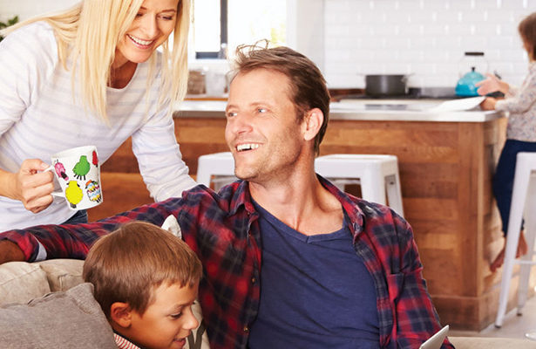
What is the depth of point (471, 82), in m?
6.172
